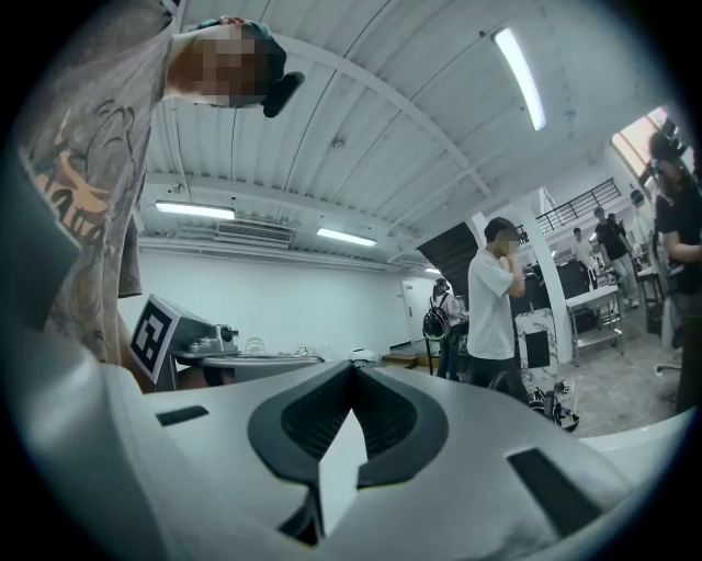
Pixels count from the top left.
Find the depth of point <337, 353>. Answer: 339.0 centimeters
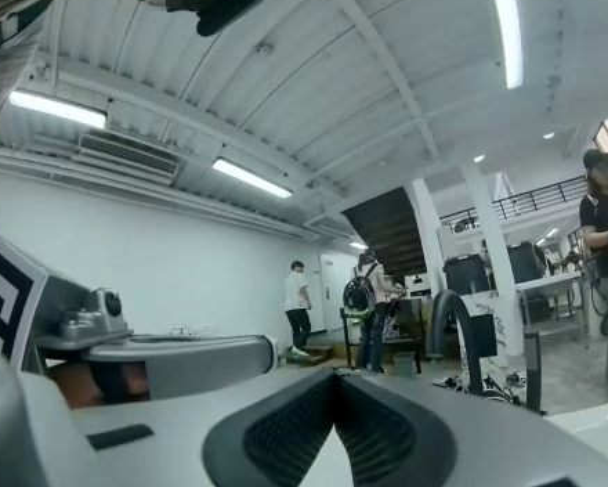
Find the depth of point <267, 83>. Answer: 175.7 centimeters
